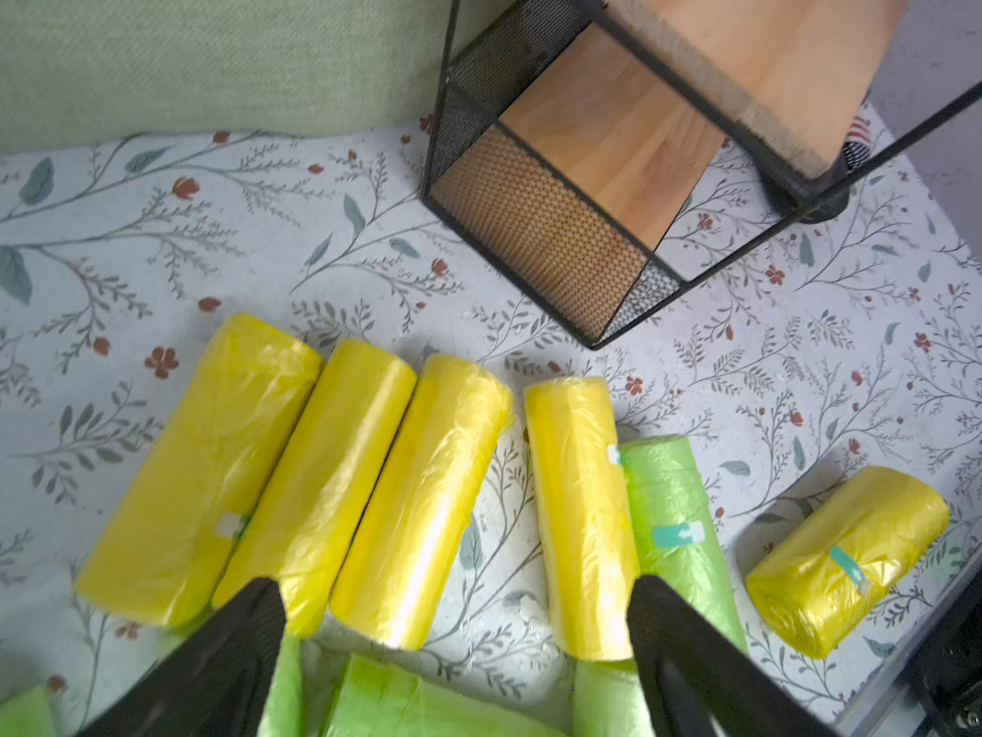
Operator: To get the yellow roll at (x=153, y=569) out of the picture by the shortest sideways route, do I slide it right or left?
Robot: left
Operator: Tapping the green roll at (x=382, y=704) on its right side as the camera sees it: will that move the green roll at (x=382, y=704) away from the yellow roll at (x=153, y=569)?
Robot: no
